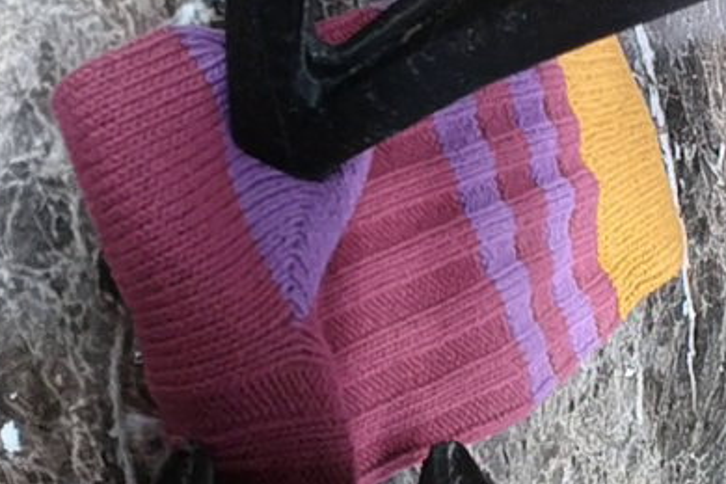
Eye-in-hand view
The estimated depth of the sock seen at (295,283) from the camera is 3.6 inches.
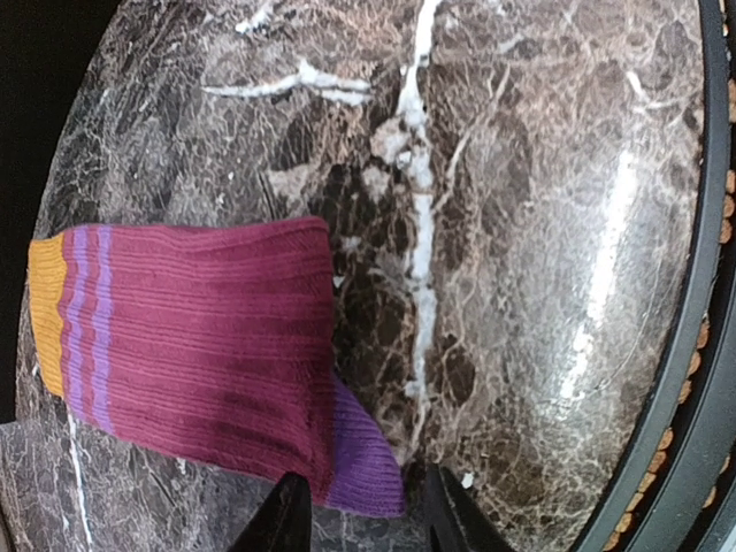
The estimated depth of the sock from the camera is 4.5 inches.
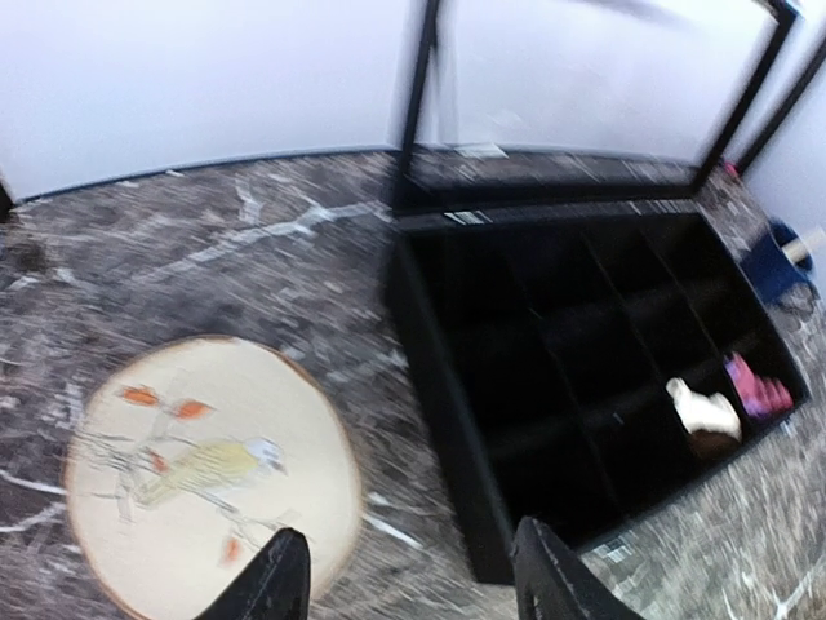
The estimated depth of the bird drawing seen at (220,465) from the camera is 10.3 inches.
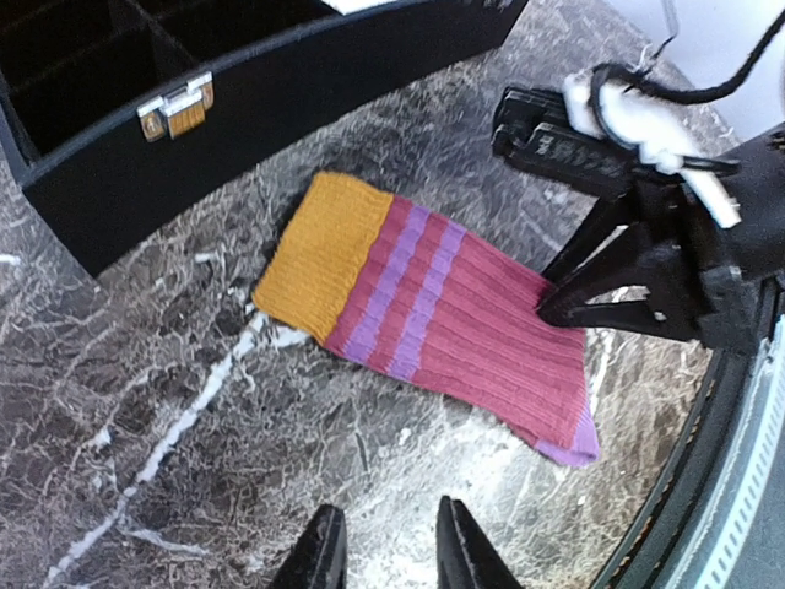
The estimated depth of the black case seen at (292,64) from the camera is 6.3 inches.
